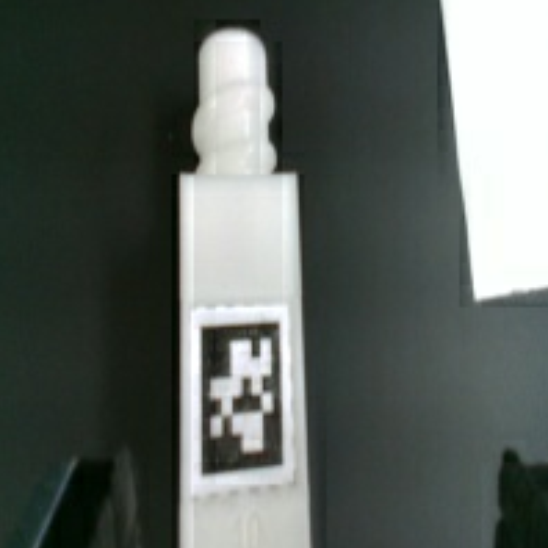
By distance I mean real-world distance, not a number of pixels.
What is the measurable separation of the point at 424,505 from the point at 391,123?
75 mm

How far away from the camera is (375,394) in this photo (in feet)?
0.470

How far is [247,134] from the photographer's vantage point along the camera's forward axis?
12.0 cm

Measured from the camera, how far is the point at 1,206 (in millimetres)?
134

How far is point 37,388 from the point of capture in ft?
0.422

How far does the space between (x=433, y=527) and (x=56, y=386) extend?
0.118 meters

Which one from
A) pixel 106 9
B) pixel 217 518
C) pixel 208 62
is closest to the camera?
pixel 217 518

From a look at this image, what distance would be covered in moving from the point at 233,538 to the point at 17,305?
3.02 inches

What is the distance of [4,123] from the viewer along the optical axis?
13.7 cm

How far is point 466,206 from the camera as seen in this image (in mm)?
157

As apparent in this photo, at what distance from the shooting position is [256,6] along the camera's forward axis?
6.11 inches

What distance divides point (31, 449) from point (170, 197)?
0.056 m

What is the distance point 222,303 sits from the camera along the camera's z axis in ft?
0.363

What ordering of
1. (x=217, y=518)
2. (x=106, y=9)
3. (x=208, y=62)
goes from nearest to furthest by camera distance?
(x=217, y=518) < (x=208, y=62) < (x=106, y=9)

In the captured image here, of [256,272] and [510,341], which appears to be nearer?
[256,272]

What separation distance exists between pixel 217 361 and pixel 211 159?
3.2 cm

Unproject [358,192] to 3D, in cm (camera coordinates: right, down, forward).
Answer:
(3.0, -1.6, 15.2)

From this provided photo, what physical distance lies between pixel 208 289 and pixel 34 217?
62mm

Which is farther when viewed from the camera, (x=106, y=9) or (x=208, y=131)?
(x=106, y=9)

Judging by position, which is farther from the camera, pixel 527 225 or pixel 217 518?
pixel 527 225

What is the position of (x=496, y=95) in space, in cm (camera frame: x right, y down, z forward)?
(8.6, -3.9, 16.6)

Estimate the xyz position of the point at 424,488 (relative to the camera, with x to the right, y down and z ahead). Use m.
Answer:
(0.049, 0.039, 0.142)

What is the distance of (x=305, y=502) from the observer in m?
0.107
